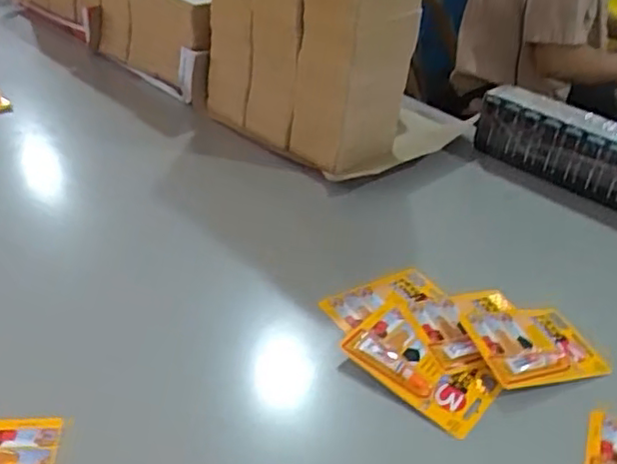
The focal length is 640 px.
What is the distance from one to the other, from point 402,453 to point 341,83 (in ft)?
1.728

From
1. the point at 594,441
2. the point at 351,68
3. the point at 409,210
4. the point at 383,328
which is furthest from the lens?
the point at 409,210

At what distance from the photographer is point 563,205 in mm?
1044

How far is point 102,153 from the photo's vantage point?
4.053ft

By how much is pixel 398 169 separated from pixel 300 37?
0.260 m

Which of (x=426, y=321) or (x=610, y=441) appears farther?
(x=426, y=321)

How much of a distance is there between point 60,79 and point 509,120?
2.942 ft

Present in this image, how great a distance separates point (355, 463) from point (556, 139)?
626mm

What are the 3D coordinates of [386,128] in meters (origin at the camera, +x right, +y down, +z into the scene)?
(0.124, -0.164, 1.014)

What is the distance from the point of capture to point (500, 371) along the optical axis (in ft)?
2.288

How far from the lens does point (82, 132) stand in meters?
1.263

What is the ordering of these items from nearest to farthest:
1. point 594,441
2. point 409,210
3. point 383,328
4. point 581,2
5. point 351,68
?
point 594,441, point 383,328, point 351,68, point 409,210, point 581,2

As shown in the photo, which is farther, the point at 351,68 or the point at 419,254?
the point at 419,254

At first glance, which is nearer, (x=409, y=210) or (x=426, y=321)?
(x=426, y=321)

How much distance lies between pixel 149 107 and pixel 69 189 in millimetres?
231

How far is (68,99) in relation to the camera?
4.282ft

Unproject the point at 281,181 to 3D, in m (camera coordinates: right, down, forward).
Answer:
(-0.045, -0.083, 1.048)

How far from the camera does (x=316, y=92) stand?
1.009 metres

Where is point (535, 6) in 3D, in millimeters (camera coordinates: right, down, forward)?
(426, -423, 1201)

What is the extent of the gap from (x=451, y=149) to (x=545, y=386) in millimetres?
544

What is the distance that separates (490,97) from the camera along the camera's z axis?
1.090 meters

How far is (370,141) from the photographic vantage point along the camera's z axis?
1.060 m

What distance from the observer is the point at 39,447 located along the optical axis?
1.938 ft
